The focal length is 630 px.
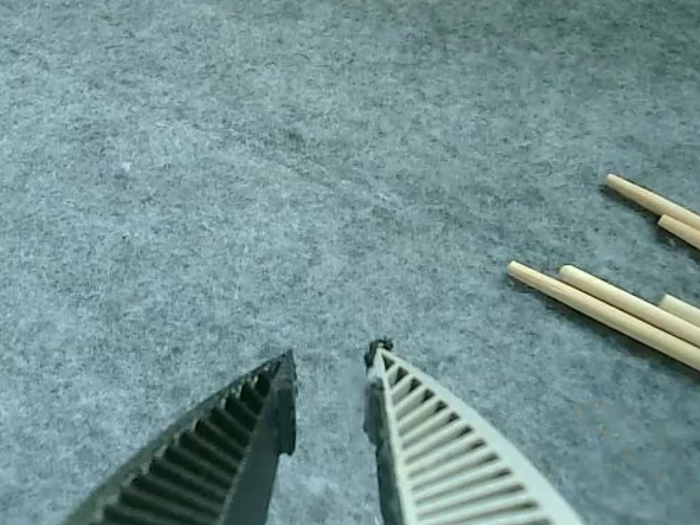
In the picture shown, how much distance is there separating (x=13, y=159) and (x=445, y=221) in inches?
5.98

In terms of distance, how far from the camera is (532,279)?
195mm

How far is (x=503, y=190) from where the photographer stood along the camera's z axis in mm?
215

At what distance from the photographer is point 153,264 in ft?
0.65

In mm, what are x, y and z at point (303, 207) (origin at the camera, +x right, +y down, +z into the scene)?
(-16, -18, 210)

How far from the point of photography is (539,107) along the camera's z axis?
0.769 ft

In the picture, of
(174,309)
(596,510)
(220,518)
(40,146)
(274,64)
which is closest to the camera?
(220,518)

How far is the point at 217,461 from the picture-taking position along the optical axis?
0.330ft

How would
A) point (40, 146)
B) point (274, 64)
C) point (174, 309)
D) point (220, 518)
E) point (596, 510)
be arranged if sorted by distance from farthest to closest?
point (274, 64)
point (40, 146)
point (174, 309)
point (596, 510)
point (220, 518)

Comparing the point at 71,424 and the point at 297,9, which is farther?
the point at 297,9

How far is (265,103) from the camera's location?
232 millimetres

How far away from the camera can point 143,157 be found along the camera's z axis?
0.717ft

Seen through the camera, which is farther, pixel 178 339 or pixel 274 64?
pixel 274 64

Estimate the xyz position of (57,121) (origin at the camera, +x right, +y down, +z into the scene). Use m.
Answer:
(-0.107, -0.052, 0.226)

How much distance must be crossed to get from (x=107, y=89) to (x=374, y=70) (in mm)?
101

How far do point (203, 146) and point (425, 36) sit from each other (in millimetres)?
100

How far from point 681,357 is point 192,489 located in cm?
14.9

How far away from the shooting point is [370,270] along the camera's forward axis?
19.9 cm

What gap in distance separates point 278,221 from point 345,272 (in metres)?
0.03

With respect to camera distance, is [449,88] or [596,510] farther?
[449,88]

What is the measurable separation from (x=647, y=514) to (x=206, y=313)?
13.3cm

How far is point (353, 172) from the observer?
217mm

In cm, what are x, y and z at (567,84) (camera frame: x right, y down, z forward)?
(8.1, -6.6, 24.1)
